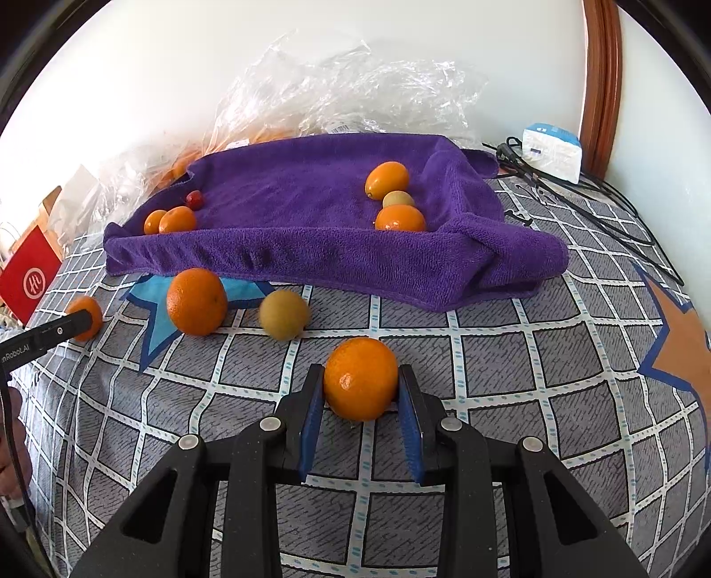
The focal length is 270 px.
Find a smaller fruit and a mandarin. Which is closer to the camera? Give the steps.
Smaller fruit: at (178, 219), depth ≈ 20.3 cm
Mandarin: at (361, 368), depth ≈ 10.2 cm
Depths: 10.2 < 20.3
Closer: mandarin
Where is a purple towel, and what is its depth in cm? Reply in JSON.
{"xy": [287, 211], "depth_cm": 22.5}
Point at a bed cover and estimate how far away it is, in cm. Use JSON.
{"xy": [546, 366], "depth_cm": 11.4}
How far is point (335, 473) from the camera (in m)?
0.10
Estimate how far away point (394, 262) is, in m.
0.14
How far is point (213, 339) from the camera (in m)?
0.15
